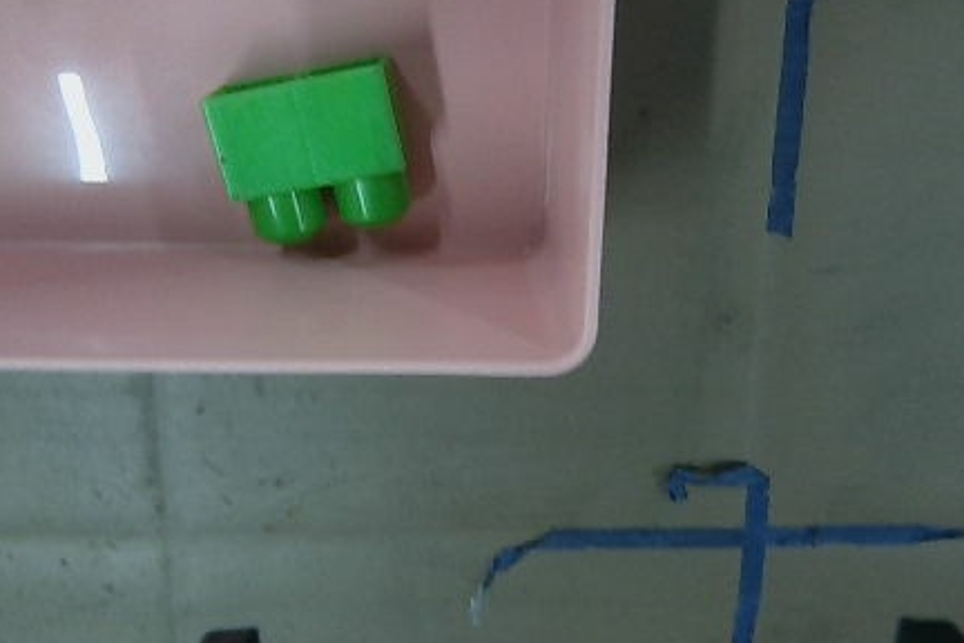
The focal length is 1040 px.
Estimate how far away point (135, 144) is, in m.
0.390
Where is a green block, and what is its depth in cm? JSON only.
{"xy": [295, 137], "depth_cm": 35.8}
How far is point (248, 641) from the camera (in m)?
0.143
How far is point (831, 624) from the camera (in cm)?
45.9
